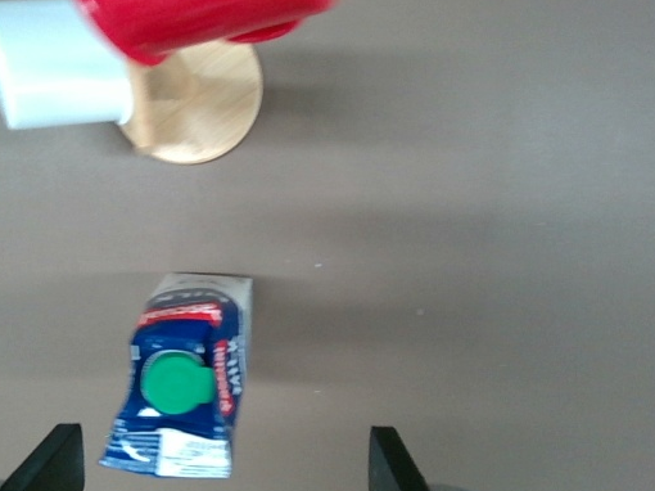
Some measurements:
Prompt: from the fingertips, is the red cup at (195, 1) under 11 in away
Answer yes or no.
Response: Yes

